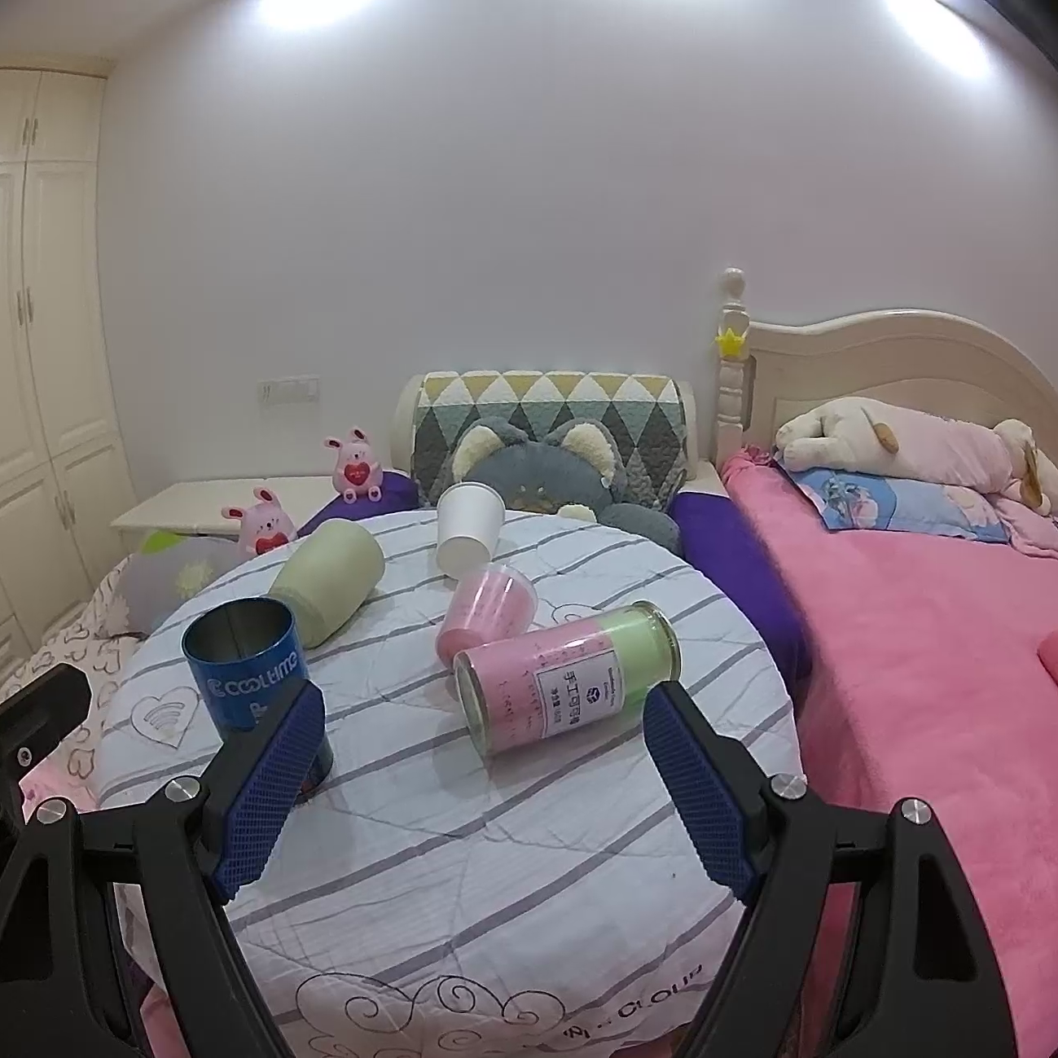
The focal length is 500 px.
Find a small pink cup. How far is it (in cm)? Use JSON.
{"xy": [492, 603], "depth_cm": 35.3}
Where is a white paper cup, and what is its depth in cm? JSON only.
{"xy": [470, 511], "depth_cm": 49.2}
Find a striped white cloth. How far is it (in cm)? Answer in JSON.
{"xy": [447, 902], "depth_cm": 20.5}
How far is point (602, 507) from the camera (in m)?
1.030
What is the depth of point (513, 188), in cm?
103.4
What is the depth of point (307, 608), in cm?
37.5
